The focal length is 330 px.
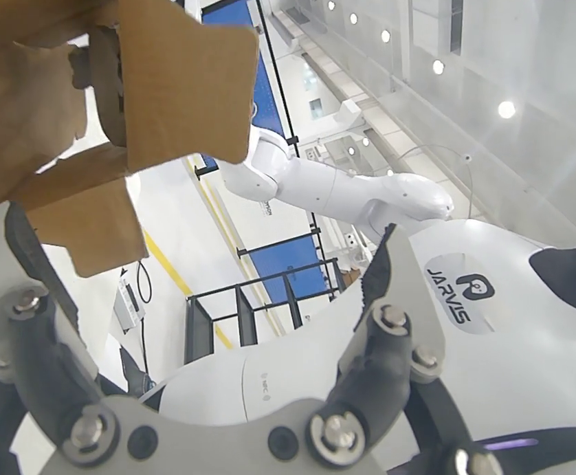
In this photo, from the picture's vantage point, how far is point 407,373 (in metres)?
0.08

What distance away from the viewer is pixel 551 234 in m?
4.28

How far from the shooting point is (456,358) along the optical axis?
37.2 cm

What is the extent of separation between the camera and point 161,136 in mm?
106

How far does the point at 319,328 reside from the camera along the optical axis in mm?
517

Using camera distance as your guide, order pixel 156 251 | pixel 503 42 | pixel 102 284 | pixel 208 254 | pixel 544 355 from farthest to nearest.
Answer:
1. pixel 503 42
2. pixel 208 254
3. pixel 156 251
4. pixel 102 284
5. pixel 544 355

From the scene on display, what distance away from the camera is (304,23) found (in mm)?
6239

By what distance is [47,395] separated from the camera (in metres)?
0.06

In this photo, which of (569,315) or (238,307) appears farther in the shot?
(238,307)

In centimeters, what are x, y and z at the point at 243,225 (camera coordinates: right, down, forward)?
(-53.5, -14.8, 401.1)

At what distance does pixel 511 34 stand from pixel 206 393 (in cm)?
474.8

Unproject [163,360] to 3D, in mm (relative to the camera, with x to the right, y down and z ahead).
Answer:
(-678, 683, 1759)

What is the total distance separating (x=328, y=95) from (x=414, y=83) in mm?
1448

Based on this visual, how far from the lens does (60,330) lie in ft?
0.23

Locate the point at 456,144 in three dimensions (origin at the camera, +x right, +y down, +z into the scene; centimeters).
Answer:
(234.4, -131.6, 499.3)

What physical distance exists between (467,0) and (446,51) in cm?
68.7

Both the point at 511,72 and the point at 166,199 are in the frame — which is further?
the point at 511,72

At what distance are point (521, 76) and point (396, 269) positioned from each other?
483.5 cm

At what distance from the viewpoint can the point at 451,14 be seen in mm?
4216

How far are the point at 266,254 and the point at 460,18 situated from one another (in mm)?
3782

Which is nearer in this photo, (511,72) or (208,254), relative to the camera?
(208,254)

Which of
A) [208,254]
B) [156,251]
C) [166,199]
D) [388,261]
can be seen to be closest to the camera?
[388,261]

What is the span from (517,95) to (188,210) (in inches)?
152.14
